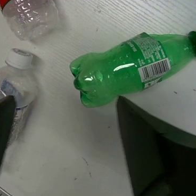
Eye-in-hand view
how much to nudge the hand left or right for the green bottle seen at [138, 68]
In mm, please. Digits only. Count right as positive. 70
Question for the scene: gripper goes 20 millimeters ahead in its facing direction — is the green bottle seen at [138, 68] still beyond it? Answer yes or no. Yes
